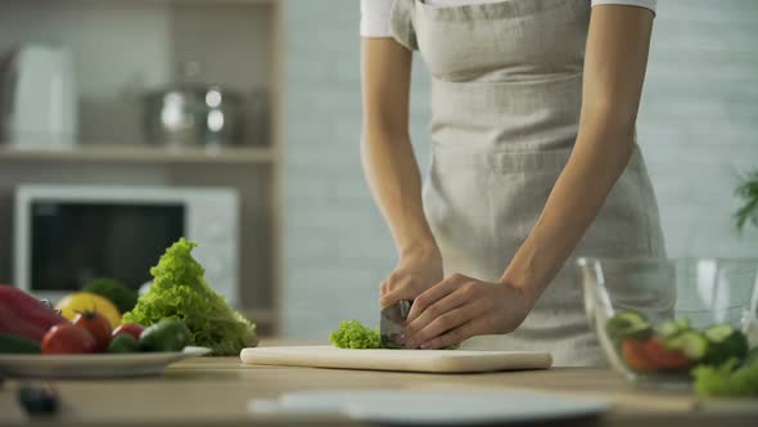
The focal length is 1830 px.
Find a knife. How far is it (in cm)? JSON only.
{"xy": [393, 323], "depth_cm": 223.7}
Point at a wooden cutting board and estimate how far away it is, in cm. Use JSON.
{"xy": [397, 359], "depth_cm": 203.6}
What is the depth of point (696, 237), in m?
5.115
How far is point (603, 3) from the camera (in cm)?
237.1
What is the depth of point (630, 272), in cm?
180.9
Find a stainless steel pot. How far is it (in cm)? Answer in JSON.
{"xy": [194, 116], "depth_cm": 468.9}
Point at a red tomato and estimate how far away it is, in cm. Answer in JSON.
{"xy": [68, 340], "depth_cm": 191.1}
